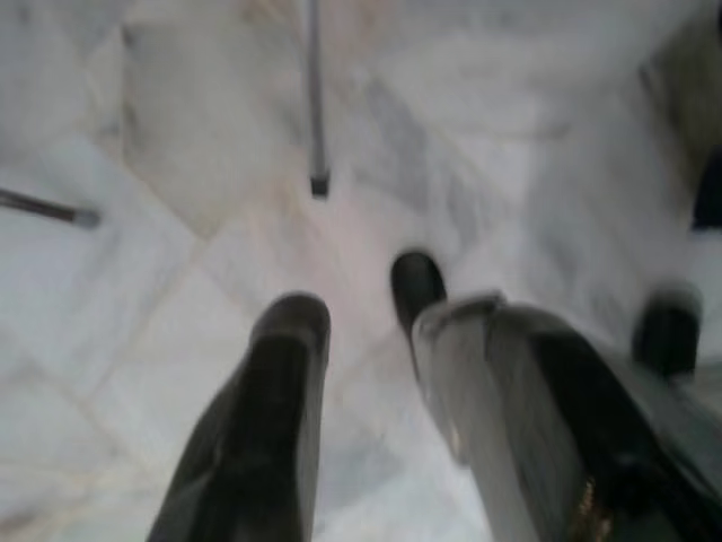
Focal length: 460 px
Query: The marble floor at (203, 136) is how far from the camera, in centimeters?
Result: 65.6 centimeters
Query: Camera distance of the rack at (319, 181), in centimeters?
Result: 62.6 centimeters
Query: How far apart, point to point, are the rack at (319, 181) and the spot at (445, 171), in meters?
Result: 0.176 meters
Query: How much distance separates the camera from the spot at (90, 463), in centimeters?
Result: 65.6 centimeters
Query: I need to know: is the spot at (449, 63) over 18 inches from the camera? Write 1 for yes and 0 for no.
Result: 1
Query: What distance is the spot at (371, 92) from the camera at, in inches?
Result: 25.6 inches
